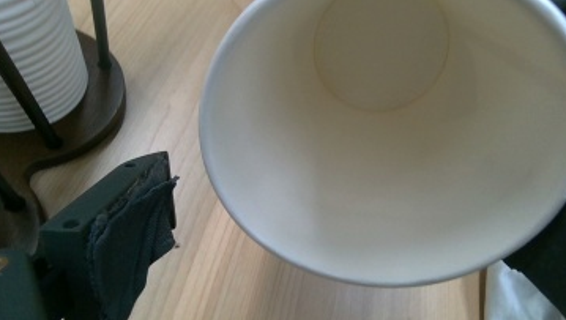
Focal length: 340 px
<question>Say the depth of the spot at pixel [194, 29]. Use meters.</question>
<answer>0.281</answer>
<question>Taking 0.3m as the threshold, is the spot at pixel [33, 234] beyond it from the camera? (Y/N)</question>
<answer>N</answer>
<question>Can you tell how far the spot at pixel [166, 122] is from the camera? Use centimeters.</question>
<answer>23.1</answer>
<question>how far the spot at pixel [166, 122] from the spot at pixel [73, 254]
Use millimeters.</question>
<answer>180</answer>
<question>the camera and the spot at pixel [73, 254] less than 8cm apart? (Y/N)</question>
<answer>Y</answer>
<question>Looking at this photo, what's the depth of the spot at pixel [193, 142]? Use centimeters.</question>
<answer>22.9</answer>
